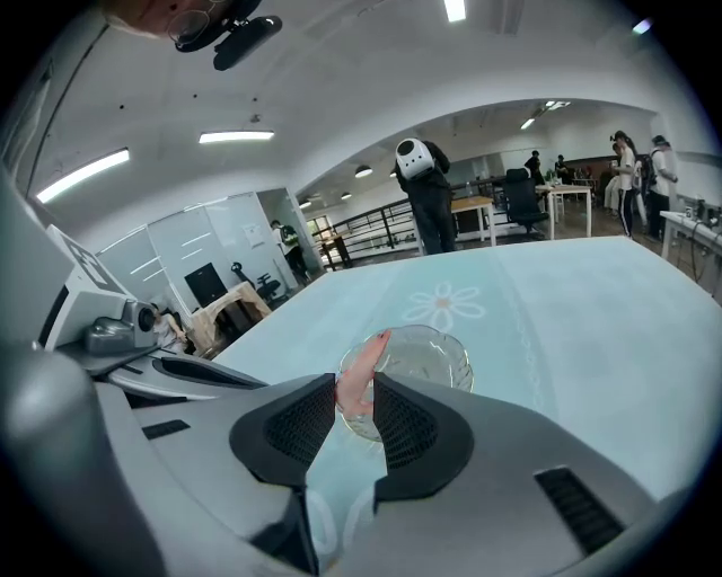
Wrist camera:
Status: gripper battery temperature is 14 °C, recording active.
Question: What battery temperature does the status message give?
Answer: 14 °C

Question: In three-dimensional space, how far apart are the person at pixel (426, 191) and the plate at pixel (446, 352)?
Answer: Best guess: 1.65 meters.

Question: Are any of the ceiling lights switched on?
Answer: Yes, they are on.

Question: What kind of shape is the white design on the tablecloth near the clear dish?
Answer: Flower

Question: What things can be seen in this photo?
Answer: A gripper holding a pinkish item, a clear glass dish, a light blue tablecloth, several people, desks, chairs and ceiling lights.

